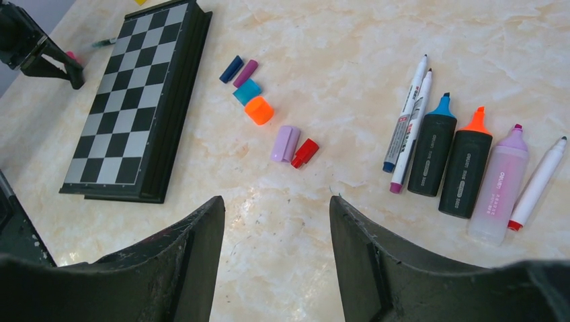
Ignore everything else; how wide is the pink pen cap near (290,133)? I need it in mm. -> 23
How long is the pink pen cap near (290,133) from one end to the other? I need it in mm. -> 41
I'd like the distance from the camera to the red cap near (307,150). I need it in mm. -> 305
